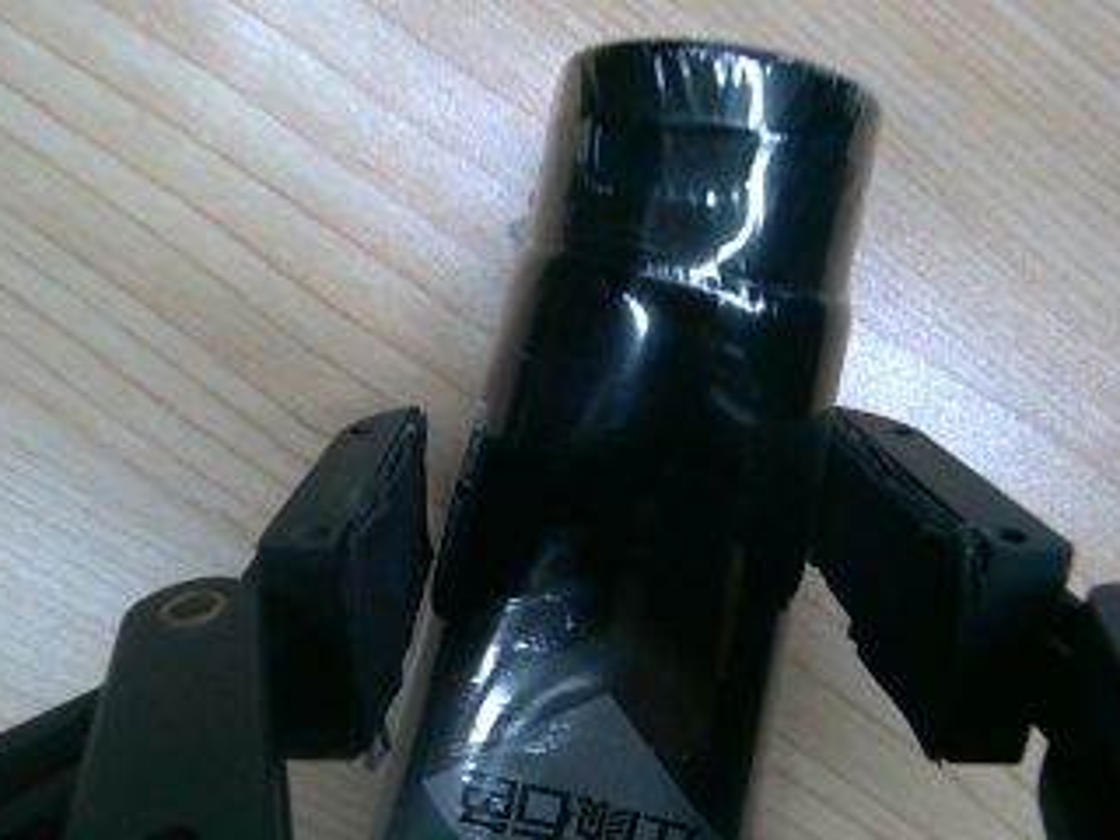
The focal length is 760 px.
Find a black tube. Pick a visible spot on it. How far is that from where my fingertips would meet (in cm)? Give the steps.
Where the fingertips would meet: pixel (615, 463), depth ≈ 11.2 cm
Black tube: pixel (624, 540), depth ≈ 7.2 cm
Ahead = object depth − fingertip depth = 7.2 − 11.2 = -4.0 cm
Right of the fingertips ≈ -0.2 cm
Down from the fingertips ≈ 0.5 cm
Total distance = √(ahead² + right² + down²) = √((-4.0)² + (-0.2)² + 0.5²) = 4.0 cm
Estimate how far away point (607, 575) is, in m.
0.073
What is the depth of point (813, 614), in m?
0.115
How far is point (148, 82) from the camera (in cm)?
11.1
